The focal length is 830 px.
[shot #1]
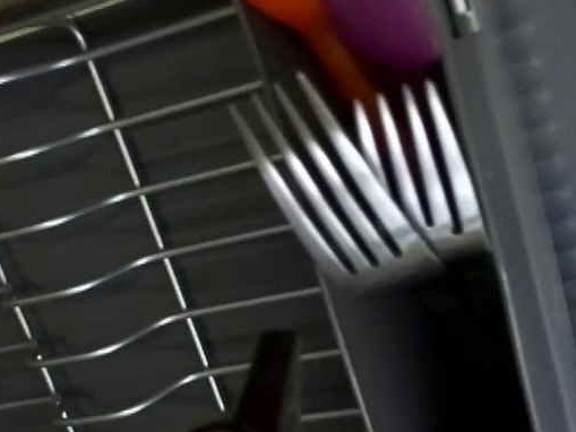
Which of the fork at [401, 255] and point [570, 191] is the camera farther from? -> point [570, 191]
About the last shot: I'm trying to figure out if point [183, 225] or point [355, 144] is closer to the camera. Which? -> point [355, 144]
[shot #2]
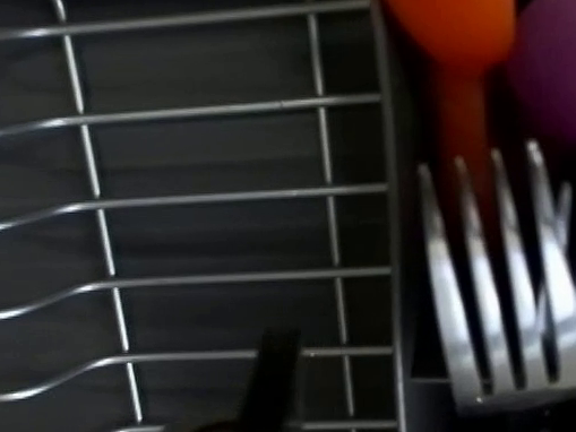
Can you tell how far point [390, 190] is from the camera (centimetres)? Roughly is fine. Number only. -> 18
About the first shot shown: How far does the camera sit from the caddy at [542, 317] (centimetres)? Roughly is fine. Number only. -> 23
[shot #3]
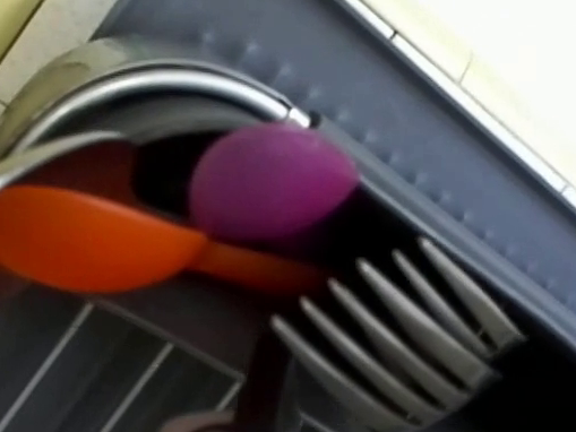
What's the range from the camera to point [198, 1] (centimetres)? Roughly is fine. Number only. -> 27
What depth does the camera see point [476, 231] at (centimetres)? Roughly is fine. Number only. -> 31
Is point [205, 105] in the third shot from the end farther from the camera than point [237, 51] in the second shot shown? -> yes
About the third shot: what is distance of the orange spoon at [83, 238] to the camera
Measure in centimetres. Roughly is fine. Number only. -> 14
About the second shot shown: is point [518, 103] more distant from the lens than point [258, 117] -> no
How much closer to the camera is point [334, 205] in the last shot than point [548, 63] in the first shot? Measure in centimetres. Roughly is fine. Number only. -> 14
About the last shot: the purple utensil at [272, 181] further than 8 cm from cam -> yes
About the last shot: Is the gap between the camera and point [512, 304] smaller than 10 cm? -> no
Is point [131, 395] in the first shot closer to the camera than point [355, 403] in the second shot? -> no
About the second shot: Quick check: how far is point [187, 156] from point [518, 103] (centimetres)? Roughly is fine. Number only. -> 16
